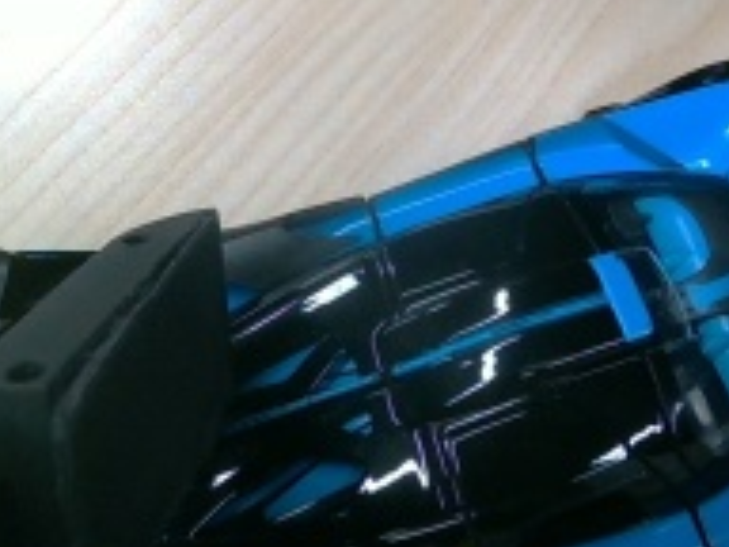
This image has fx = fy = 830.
[request] depth of the blue toy car at <563, 381>
[reply] About 0.092 metres.
[request] Give the 3D distance separating point <24, 529> and the blue toy car at <563, 381>.
[reply] About 0.055 metres.
[request] Range to point <548, 207>?
[reply] About 0.107 metres.
